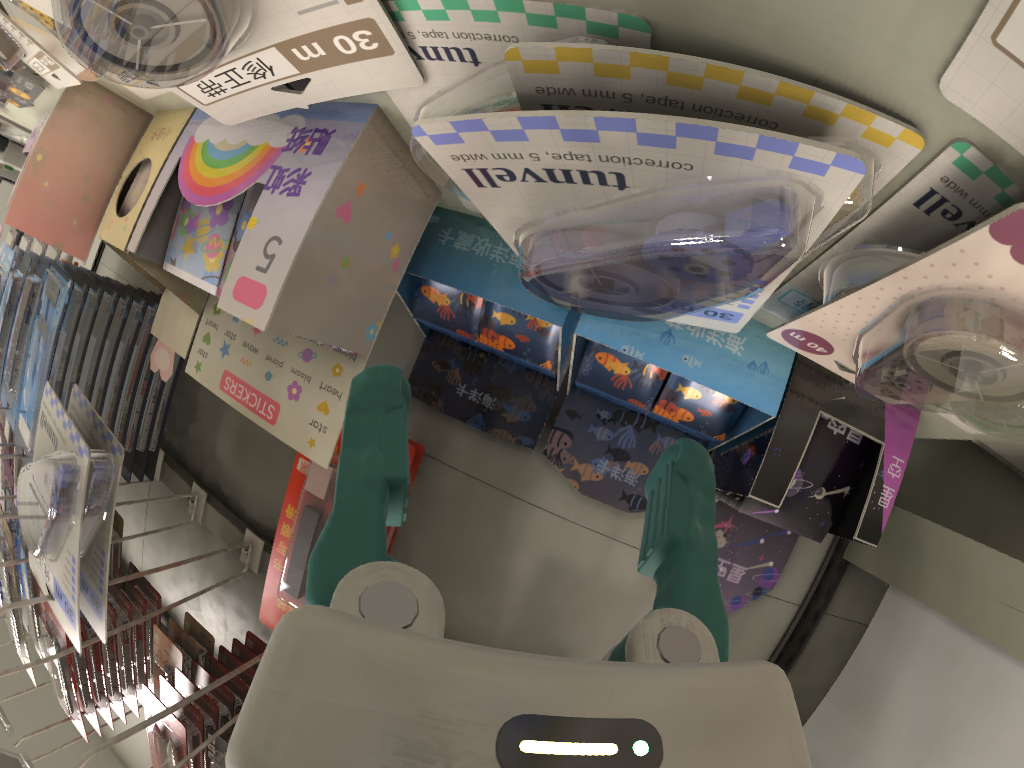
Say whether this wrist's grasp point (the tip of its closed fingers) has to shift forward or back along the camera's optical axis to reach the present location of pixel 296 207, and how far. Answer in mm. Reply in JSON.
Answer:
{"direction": "forward", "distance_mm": 23}

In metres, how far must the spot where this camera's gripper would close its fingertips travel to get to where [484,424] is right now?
0.224

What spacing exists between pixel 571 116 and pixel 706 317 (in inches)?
5.36

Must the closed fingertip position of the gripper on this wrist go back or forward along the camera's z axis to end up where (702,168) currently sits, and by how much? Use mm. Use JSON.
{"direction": "back", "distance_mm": 48}

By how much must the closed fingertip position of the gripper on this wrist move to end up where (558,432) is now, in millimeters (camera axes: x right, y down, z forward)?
(29, 24, 213)

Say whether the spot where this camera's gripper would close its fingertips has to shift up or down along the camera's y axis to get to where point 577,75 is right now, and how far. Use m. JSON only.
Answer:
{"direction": "up", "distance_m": 0.080}

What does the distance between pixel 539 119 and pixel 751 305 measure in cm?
11.6

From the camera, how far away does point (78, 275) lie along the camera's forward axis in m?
0.241

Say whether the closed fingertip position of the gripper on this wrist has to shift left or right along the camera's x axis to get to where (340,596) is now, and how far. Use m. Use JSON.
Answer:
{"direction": "left", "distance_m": 0.034}

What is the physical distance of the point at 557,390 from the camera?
334 millimetres

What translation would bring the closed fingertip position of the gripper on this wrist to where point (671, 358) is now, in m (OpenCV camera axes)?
(0.078, -0.028, 0.095)

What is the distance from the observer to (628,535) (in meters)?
0.331

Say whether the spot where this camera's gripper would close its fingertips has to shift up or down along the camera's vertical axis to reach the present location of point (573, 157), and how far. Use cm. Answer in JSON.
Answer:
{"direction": "up", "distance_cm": 6.3}

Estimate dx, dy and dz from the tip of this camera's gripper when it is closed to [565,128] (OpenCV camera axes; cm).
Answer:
(0.3, -6.4, -4.9)

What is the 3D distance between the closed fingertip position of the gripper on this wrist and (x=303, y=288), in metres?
0.109

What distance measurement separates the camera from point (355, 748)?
0.029 metres

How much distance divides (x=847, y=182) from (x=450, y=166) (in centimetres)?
9.0

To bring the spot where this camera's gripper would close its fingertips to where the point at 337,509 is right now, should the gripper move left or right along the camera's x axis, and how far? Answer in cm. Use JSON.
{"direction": "left", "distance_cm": 4.0}

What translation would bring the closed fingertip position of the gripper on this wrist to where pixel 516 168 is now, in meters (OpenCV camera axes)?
(-0.006, -0.065, -0.029)

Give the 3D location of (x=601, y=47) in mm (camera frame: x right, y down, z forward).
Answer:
(18, -66, 65)
